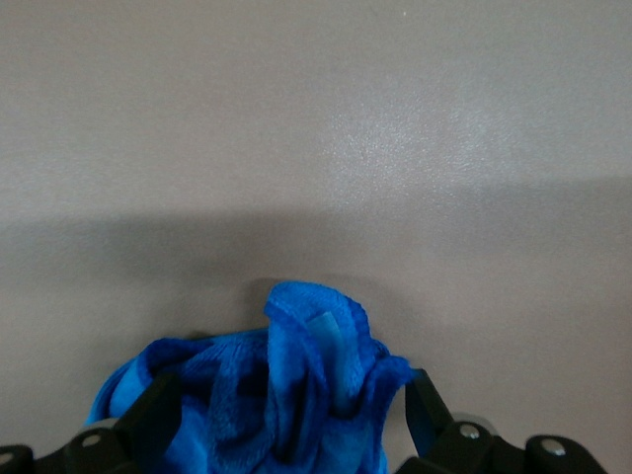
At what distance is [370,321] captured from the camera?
0.165 metres

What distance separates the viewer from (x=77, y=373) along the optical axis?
16.3 cm

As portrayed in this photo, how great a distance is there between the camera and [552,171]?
160mm

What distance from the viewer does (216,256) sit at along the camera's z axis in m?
0.160

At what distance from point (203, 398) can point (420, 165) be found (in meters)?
0.127

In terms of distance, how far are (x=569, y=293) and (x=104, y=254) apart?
7.87 inches

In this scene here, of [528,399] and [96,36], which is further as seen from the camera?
[528,399]

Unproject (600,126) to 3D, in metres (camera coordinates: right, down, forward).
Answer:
(0.118, -0.047, 0.158)

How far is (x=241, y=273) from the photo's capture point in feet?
0.528

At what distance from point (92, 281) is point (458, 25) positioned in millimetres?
184

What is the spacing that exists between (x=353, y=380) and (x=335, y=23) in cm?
13.7

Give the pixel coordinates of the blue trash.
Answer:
[263,400]

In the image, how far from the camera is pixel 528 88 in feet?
0.511

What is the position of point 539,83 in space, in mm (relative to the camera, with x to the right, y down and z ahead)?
(91, -64, 156)

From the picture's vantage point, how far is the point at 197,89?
15.2 cm

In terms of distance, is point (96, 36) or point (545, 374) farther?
point (545, 374)

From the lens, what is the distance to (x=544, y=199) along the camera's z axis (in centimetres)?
16.1
